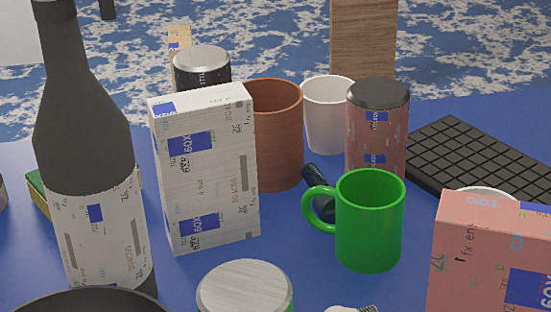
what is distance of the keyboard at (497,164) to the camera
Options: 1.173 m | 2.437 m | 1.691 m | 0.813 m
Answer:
0.813 m
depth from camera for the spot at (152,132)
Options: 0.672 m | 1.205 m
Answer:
0.672 m
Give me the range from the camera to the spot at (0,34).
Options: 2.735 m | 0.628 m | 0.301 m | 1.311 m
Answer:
2.735 m
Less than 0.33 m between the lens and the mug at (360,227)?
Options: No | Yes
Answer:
No
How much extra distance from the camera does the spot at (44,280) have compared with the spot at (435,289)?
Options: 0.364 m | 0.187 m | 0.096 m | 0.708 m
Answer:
0.187 m
